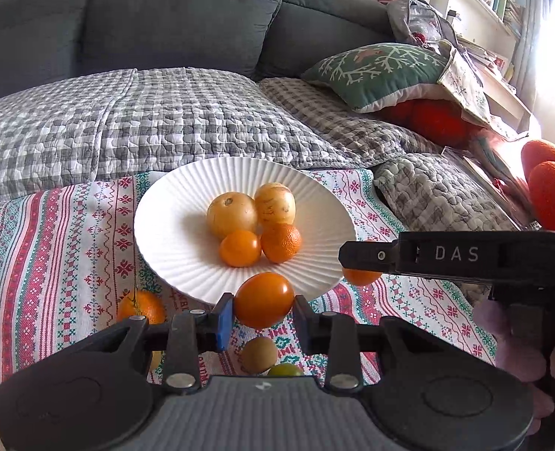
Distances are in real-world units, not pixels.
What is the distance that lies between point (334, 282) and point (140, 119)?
1.115ft

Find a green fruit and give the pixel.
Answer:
[284,370]

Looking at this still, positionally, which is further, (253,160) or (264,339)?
(253,160)

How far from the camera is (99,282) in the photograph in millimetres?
207

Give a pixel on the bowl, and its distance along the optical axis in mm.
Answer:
[182,189], 287 mm

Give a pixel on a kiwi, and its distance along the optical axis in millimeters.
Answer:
[259, 354], 181 millimeters

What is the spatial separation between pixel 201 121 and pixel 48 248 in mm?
265

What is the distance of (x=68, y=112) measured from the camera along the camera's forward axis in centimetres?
31.1

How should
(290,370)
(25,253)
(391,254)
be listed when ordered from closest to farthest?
(391,254), (290,370), (25,253)

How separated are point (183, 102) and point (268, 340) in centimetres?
40.1

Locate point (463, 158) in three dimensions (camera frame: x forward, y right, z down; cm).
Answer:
(44.0, 36.3, -13.3)

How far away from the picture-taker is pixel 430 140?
545 millimetres

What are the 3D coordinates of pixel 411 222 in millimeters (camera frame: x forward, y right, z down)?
(376, 198, -6)

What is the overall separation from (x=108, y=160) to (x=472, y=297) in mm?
503

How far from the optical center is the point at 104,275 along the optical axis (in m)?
0.21

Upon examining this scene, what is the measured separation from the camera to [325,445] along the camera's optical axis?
0.120ft

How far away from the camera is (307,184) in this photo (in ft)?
1.07

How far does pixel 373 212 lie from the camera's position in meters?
0.37

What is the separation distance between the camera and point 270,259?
0.25m

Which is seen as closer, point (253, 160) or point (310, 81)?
point (253, 160)
